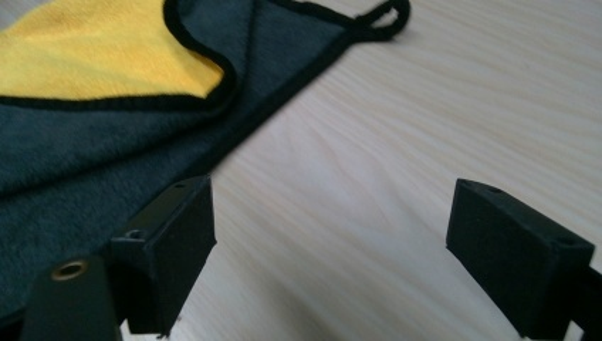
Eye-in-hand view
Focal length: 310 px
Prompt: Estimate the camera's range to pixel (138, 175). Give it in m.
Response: 0.155 meters.

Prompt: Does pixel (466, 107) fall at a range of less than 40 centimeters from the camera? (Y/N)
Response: Y.

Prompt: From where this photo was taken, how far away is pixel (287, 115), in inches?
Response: 7.1 inches.

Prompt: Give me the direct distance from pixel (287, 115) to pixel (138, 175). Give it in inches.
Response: 3.4 inches.

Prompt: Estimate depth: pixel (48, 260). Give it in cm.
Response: 13.5 centimeters.

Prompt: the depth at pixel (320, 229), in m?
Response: 0.145 meters.

